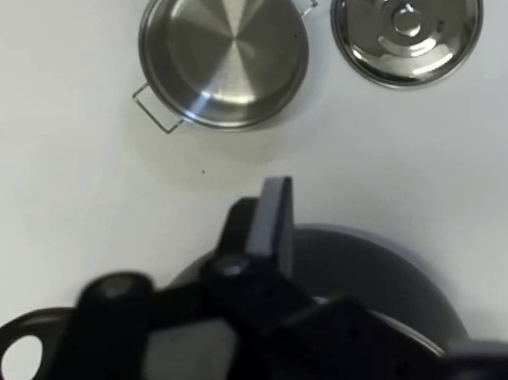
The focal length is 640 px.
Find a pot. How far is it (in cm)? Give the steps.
Position in the image: (224, 47)
Opposite edges: (139, 47), (309, 47)
Size in pixels = 309 - 139 = 170 px
Real size ≈ 10.8 cm
Depth = focal length · real size / size in pixels = 640 · 10.8 / 170 = 40.7 cm
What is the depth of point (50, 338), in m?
0.412
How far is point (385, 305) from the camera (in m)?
0.395
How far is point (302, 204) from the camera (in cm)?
45.3
